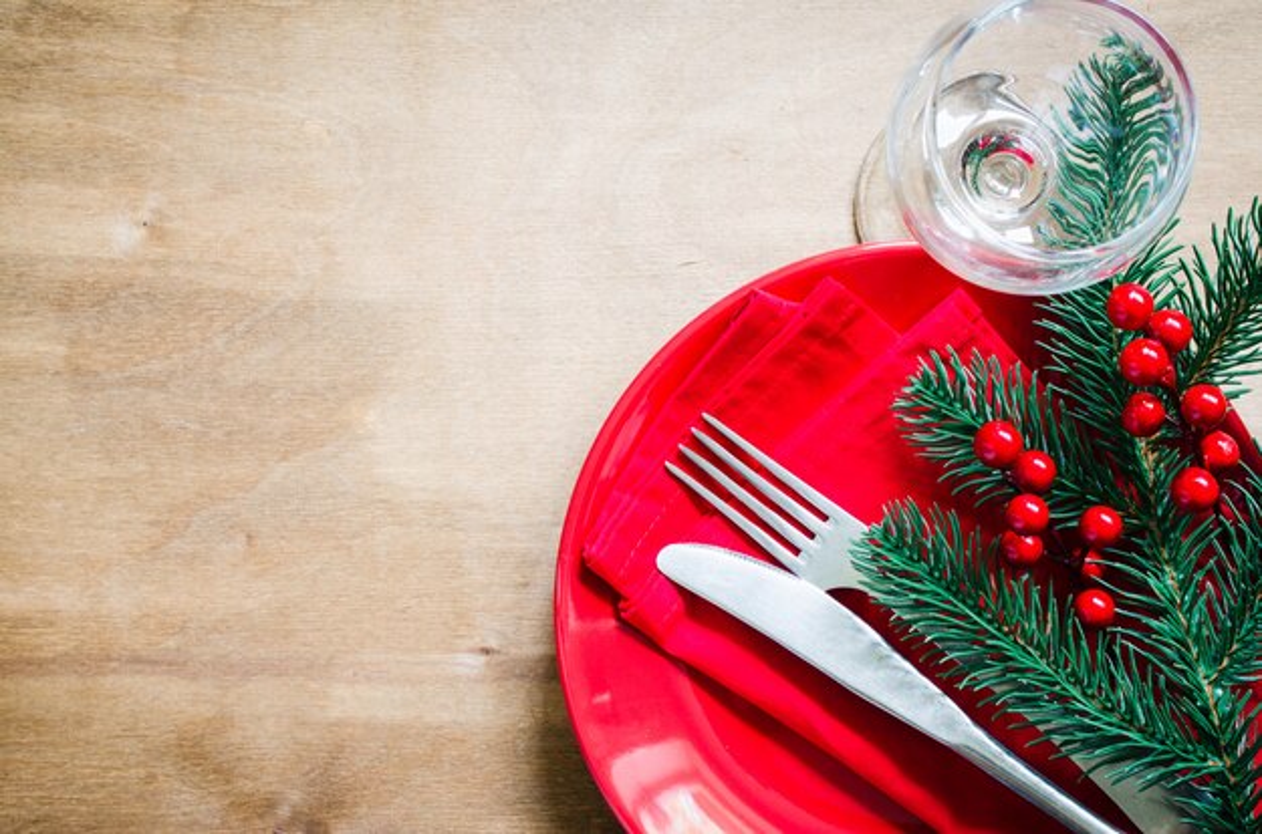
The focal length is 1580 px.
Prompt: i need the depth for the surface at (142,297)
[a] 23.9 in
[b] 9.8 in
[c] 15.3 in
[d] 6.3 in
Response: a

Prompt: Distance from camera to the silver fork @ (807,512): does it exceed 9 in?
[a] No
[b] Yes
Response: b

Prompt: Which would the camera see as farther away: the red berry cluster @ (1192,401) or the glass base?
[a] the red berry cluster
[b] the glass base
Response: b

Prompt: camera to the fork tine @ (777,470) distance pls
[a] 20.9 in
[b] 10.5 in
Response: a

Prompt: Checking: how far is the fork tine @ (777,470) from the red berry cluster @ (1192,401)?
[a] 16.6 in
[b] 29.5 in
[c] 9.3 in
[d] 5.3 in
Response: d

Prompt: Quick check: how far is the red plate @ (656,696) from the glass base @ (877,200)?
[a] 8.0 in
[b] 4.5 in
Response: a

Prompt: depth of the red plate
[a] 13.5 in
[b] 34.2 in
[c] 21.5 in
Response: c

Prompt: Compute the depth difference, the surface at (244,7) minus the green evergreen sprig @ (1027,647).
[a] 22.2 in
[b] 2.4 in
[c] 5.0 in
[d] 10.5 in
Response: c

